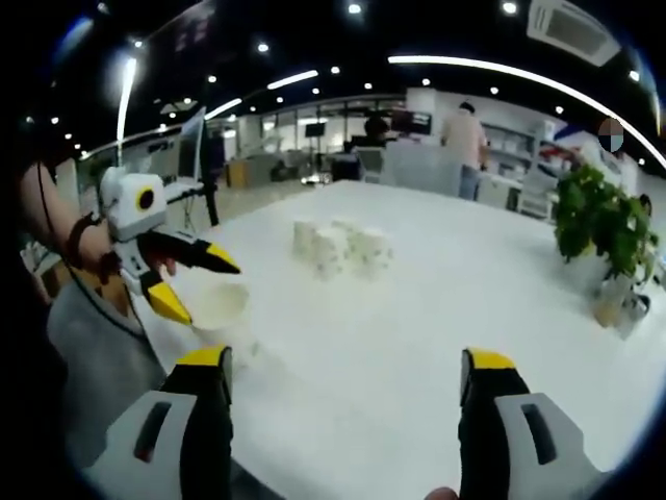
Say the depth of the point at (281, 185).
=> ~4.976 m
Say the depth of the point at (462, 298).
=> ~0.337 m
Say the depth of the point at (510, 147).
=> ~3.251 m
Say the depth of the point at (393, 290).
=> ~0.365 m
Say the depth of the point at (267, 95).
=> ~4.495 m
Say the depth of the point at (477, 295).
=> ~0.340 m
